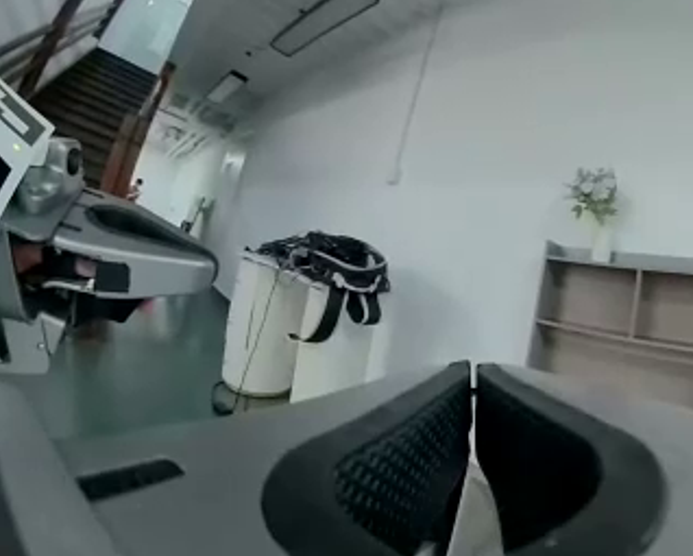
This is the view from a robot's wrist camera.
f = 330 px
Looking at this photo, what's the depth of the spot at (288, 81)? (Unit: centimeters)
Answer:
364.2 cm
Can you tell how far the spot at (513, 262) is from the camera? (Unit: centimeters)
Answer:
121.8 cm
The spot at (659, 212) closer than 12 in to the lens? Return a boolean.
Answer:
false
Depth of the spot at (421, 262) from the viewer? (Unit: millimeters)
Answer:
1631 mm
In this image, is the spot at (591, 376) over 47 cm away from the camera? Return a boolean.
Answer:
true
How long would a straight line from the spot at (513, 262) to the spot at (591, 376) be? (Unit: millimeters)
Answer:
533 mm
